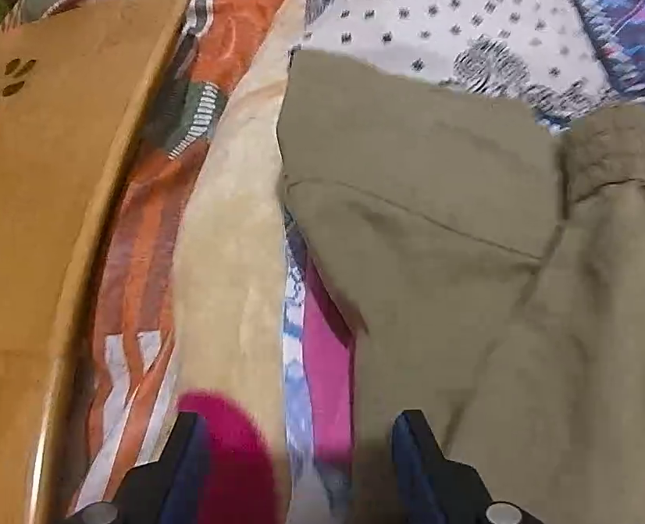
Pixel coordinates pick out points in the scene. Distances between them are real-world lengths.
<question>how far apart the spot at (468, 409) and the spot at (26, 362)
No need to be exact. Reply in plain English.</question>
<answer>The direct distance between the spot at (468, 409) and the spot at (26, 362) works out to 20 cm.</answer>
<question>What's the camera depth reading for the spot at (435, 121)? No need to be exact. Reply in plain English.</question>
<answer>The distance from the camera to the spot at (435, 121) is 17 cm.</answer>
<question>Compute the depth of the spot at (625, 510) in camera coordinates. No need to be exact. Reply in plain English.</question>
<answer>The depth of the spot at (625, 510) is 10 cm.</answer>
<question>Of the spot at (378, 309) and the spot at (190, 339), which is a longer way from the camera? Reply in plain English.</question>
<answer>Of the spot at (378, 309) and the spot at (190, 339), the one farther from the camera is the spot at (190, 339).</answer>
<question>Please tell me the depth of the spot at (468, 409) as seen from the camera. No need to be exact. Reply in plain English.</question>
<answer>In camera coordinates, the spot at (468, 409) has a depth of 12 cm.</answer>
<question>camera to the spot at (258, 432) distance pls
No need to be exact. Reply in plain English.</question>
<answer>The z-distance from the camera to the spot at (258, 432) is 14 cm.</answer>
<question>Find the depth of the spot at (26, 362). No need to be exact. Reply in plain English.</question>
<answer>In camera coordinates, the spot at (26, 362) has a depth of 20 cm.</answer>
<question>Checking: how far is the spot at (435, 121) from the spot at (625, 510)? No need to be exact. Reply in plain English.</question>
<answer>The real-world distance between the spot at (435, 121) and the spot at (625, 510) is approximately 14 cm.</answer>
